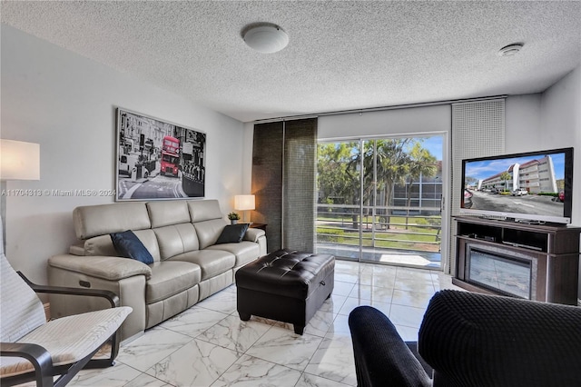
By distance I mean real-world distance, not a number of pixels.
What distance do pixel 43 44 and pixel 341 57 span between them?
106 inches

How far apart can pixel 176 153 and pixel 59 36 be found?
5.45 ft

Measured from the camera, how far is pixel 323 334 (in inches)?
85.6

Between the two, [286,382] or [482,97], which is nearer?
[286,382]

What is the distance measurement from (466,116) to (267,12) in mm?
3203

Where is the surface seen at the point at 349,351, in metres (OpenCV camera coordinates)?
(0.45, 1.18, 1.95)

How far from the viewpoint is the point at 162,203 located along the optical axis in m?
3.28

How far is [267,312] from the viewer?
2.28 m

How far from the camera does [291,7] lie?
183 centimetres

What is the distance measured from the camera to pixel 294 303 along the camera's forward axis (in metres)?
2.17

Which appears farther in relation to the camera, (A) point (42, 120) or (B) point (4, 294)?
(A) point (42, 120)

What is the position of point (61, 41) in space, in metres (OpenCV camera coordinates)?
(-2.03, -1.35, 2.30)

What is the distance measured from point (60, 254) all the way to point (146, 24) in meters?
2.15

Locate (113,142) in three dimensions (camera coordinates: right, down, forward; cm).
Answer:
(-196, -57, 289)

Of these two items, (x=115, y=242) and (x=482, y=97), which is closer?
(x=115, y=242)

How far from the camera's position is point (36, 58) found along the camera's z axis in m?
2.26

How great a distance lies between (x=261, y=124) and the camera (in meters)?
4.98

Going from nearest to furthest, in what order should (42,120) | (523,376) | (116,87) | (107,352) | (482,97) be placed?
(523,376) < (107,352) < (42,120) < (116,87) < (482,97)

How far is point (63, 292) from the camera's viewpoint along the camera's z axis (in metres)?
1.68

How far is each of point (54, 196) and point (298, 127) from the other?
3.46 metres

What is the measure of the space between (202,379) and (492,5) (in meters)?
3.13

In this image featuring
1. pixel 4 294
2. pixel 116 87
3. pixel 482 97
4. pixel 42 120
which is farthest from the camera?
pixel 482 97

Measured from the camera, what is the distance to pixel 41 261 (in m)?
2.31
